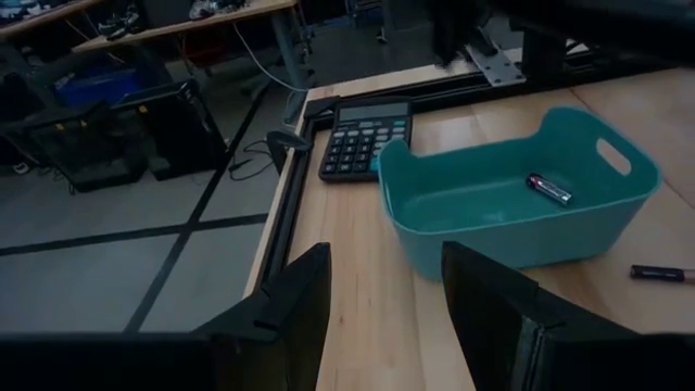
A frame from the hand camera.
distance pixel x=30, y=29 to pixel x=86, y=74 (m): 0.38
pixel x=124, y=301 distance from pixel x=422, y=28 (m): 3.03
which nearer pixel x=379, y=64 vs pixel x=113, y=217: pixel x=113, y=217
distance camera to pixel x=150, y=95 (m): 2.02
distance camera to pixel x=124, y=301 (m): 1.54
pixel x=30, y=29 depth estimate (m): 2.43
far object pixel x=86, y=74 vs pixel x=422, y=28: pixel x=422, y=28
